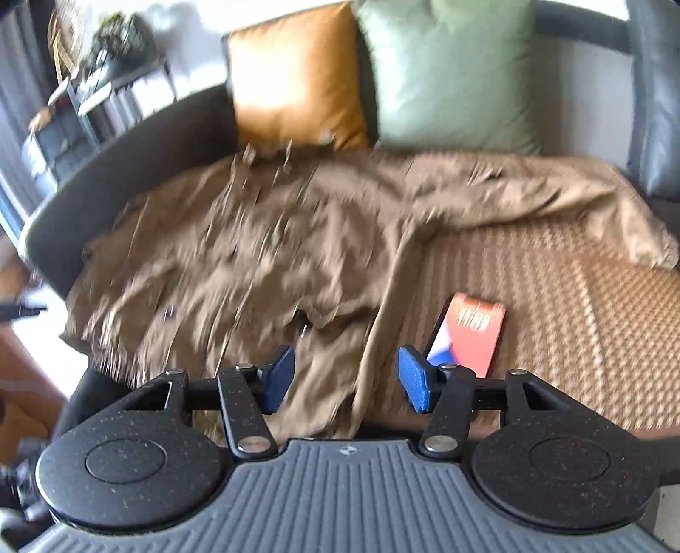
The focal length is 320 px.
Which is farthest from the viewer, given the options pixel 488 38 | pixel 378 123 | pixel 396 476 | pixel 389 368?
pixel 378 123

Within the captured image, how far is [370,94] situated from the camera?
0.65m

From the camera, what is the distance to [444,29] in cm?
45.0

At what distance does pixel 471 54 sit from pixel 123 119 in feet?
5.11

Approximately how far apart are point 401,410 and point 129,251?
1.916ft

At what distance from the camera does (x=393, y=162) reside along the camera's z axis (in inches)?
22.28

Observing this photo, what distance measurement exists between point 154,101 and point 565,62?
1.52 m

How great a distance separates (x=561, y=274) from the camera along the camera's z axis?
33.8 centimetres

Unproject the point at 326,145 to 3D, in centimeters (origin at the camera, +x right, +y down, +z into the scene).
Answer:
(-4.6, -30.5, 62.0)

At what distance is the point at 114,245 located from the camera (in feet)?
1.73

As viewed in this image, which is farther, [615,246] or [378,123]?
[378,123]

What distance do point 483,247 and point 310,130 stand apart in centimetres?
52.8

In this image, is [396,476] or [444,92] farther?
[444,92]

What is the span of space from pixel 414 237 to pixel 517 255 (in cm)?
14.2

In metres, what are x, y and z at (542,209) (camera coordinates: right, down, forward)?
(0.272, -0.114, 0.374)

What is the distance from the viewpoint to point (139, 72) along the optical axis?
729 mm

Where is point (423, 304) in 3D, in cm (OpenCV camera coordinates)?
(8.6, 1.6, 35.6)

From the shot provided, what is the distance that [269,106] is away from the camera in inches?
27.76

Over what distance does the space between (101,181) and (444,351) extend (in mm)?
831

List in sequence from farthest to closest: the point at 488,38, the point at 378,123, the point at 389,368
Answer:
the point at 378,123, the point at 488,38, the point at 389,368

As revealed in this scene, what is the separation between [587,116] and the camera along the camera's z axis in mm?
498

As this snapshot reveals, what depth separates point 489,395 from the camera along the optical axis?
8.4 cm

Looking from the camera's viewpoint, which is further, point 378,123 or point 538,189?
point 378,123
